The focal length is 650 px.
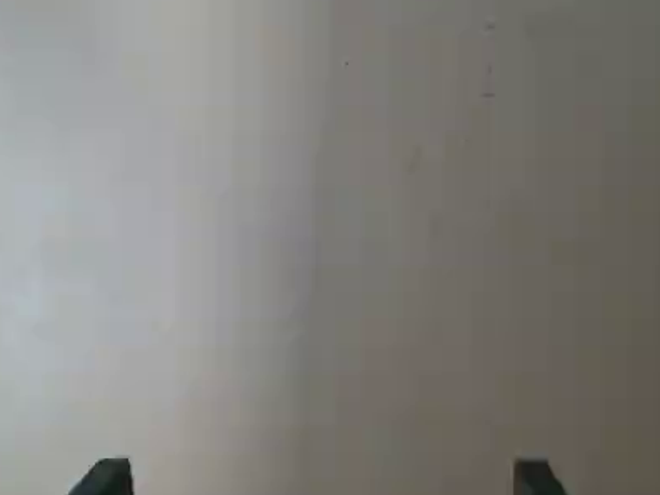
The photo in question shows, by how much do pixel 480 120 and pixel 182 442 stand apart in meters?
0.394

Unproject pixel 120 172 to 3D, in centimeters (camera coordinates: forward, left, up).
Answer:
(57.1, 18.2, 6.6)

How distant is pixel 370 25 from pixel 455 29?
0.070 m

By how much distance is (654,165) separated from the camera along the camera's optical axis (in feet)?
1.702

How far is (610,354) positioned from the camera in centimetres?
54.7

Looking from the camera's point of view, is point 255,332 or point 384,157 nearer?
point 384,157

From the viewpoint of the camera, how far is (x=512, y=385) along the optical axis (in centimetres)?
56.2

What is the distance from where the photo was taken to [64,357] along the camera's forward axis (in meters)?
0.604

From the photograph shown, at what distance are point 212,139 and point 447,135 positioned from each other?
20.0cm

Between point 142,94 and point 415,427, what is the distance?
37.7cm

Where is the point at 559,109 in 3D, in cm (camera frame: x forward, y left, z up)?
(52.1, -18.9, 11.4)

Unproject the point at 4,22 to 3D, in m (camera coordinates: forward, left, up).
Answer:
(0.562, 0.278, 0.193)

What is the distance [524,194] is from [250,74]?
9.88 inches

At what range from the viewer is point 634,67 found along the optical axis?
50.9cm

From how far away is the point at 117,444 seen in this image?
2.010 ft

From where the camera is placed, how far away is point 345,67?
53.5 cm

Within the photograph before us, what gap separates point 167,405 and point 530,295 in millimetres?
342

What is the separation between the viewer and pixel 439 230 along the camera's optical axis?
54.8 centimetres

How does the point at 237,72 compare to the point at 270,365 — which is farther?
the point at 270,365

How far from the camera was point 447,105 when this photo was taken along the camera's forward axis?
531mm
